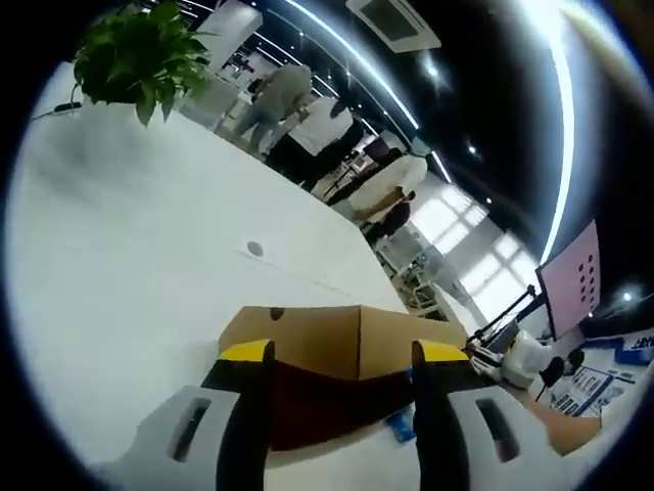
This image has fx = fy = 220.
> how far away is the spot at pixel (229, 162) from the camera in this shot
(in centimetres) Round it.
62 centimetres.
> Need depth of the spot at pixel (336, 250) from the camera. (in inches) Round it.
31 inches.
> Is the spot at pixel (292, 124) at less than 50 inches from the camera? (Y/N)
N.
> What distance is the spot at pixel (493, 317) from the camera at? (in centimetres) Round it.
353 centimetres.
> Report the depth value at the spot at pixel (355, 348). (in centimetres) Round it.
9 centimetres.
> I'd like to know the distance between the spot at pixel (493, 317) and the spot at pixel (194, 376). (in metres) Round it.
4.93 metres.
